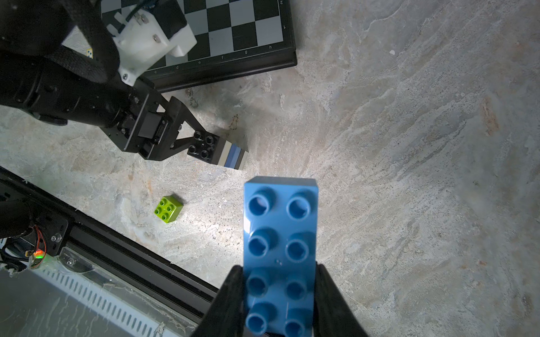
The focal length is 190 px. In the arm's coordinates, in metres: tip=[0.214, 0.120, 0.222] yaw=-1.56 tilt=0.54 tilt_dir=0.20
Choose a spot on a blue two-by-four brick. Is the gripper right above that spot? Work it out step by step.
Blue two-by-four brick: at (280, 233)
Spot straight below the gripper: (276, 274)
Gap right in the picture ≈ 0.003 m
Gap up in the picture ≈ 0.024 m
Picture right, in the arm's axes = (cos(yaw), sin(yaw)) = (cos(-1.56), sin(-1.56)) = (0.011, -1.000)
Picture up, in the arm's axes = (-sin(yaw), cos(yaw)) = (1.000, 0.011)
Move = gap right × picture right + gap up × picture up = 0.003 × (0.011, -1.000) + 0.024 × (1.000, 0.011) = (0.024, -0.003) m
Goal = tip + move = (0.214, 0.120) + (0.024, -0.003) = (0.238, 0.117) m
Distance to move = √(0.024² + (-0.003)²) = 0.024 m
Lined up (within 0.02 m)? 0.024 ≥ 0.02, so no
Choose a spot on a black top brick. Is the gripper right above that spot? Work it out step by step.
Black top brick: at (204, 144)
Spot straight below the gripper: (276, 274)
Gap right in the picture ≈ -0.123 m
Gap up in the picture ≈ 0.091 m
Picture right, in the arm's axes = (cos(yaw), sin(yaw)) = (cos(-1.56), sin(-1.56)) = (0.011, -1.000)
Picture up, in the arm's axes = (-sin(yaw), cos(yaw)) = (1.000, 0.011)
Move = gap right × picture right + gap up × picture up = -0.123 × (0.011, -1.000) + 0.091 × (1.000, 0.011) = (0.090, 0.124) m
Goal = tip + move = (0.214, 0.120) + (0.090, 0.124) = (0.304, 0.244) m
Distance to move = √(0.090² + 0.124²) = 0.153 m
Lined up (within 0.02 m)? 0.153 ≥ 0.02, so no
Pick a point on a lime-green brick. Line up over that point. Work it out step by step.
Lime-green brick: at (169, 209)
Spot straight below the gripper: (276, 274)
Gap right in the picture ≈ -0.207 m
Gap up in the picture ≈ -0.004 m
Picture right, in the arm's axes = (cos(yaw), sin(yaw)) = (cos(-1.56), sin(-1.56)) = (0.011, -1.000)
Picture up, in the arm's axes = (-sin(yaw), cos(yaw)) = (1.000, 0.011)
Move = gap right × picture right + gap up × picture up = -0.207 × (0.011, -1.000) + (-0.004) × (1.000, 0.011) = (-0.006, 0.207) m
Goal = tip + move = (0.214, 0.120) + (-0.006, 0.207) = (0.208, 0.327) m
Distance to move = √((-0.006)² + 0.207²) = 0.207 m
Lined up to begin with (within 0.02 m)? 0.207 ≥ 0.02, so no
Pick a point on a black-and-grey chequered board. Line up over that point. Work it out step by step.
Black-and-grey chequered board: at (233, 26)
Spot straight below the gripper: (276, 274)
Gap right in the picture ≈ -0.091 m
Gap up in the picture ≈ 0.272 m
Picture right, in the arm's axes = (cos(yaw), sin(yaw)) = (cos(-1.56), sin(-1.56)) = (0.011, -1.000)
Picture up, in the arm's axes = (-sin(yaw), cos(yaw)) = (1.000, 0.011)
Move = gap right × picture right + gap up × picture up = -0.091 × (0.011, -1.000) + 0.272 × (1.000, 0.011) = (0.271, 0.094) m
Goal = tip + move = (0.214, 0.120) + (0.271, 0.094) = (0.485, 0.214) m
Distance to move = √(0.271² + 0.094²) = 0.287 m
Lined up to begin with (within 0.02 m)? 0.287 ≥ 0.02, so no
